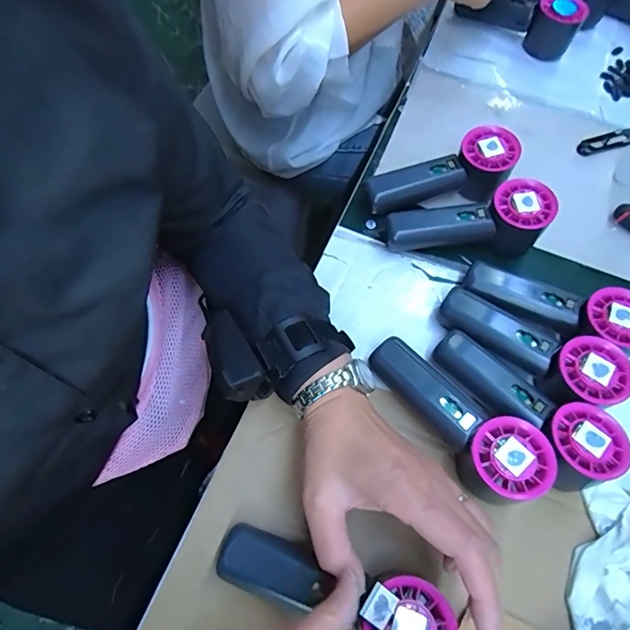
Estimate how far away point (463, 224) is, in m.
0.40
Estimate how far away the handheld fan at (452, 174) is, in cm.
45.5
